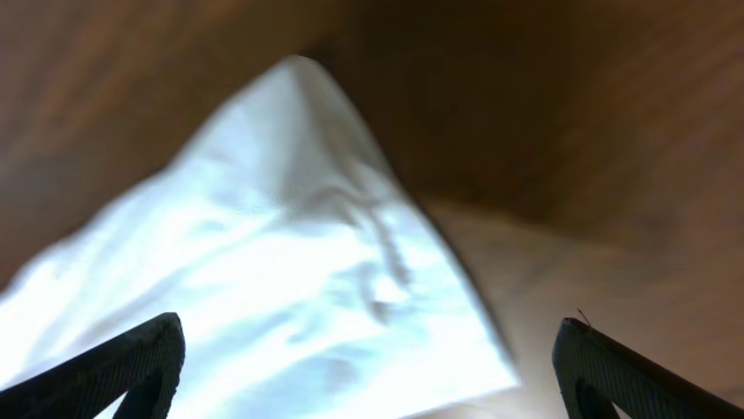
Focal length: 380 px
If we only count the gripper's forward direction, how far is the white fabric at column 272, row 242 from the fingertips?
About 2.9in.

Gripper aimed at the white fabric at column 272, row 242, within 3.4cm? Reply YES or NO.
NO

